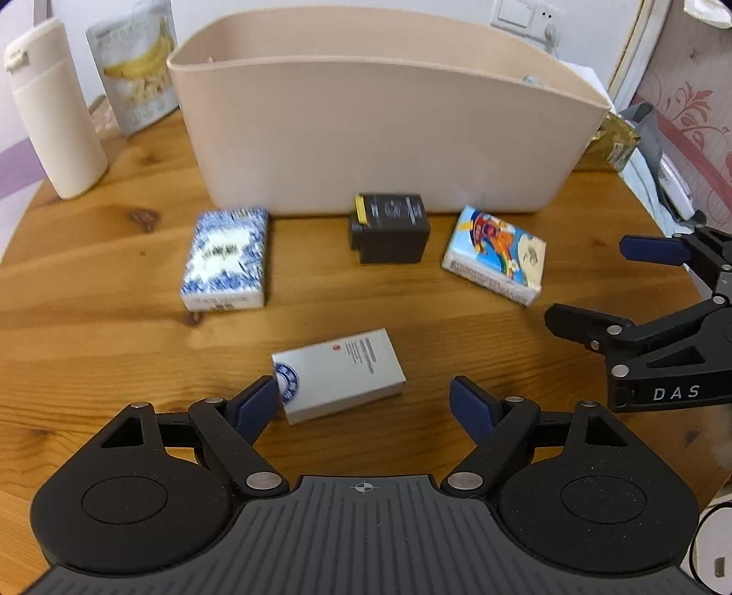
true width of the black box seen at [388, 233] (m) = 0.046
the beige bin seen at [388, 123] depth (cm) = 15.9
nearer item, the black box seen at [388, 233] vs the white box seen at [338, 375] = white box
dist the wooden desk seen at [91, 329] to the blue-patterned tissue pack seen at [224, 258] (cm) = 10.8
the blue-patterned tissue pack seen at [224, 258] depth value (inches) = 7.0
